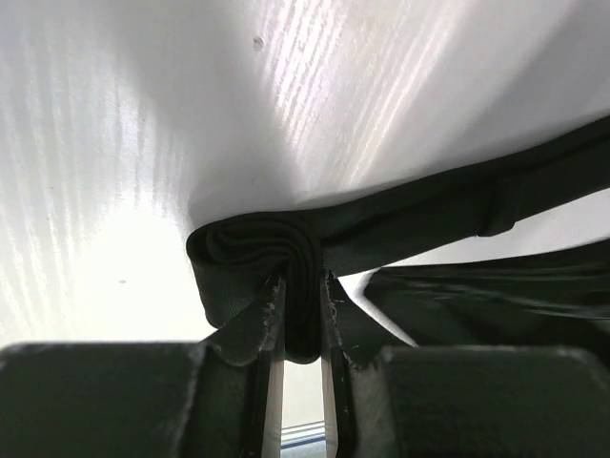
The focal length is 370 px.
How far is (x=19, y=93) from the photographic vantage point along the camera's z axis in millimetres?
103

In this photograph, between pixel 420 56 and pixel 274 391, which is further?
pixel 420 56

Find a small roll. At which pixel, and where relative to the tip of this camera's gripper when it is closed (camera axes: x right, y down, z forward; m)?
(250, 250), offset (-0.022, -0.010, 0.004)

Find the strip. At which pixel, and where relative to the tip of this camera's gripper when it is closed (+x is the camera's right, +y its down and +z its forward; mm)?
(448, 212), offset (67, -27, 23)

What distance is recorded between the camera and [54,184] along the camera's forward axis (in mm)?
125

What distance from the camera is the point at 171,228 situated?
15.3 centimetres

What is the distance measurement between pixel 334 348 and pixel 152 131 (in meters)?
0.09

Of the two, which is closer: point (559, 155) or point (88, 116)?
point (88, 116)

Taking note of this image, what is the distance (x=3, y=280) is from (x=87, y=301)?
3.3 cm

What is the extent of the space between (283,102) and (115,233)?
8.4 centimetres

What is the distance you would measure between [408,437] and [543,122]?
0.18 m

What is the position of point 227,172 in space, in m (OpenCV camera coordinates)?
(-0.031, -0.023, 0.140)

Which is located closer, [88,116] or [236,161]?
[88,116]

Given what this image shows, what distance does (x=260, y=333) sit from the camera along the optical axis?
8.3 centimetres

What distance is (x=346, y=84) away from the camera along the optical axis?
12.7 centimetres

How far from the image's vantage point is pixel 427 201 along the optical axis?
16.9cm

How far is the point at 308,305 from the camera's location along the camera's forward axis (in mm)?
152

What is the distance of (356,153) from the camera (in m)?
0.15

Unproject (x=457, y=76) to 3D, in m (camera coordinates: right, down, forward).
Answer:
(0.055, -0.057, 0.136)
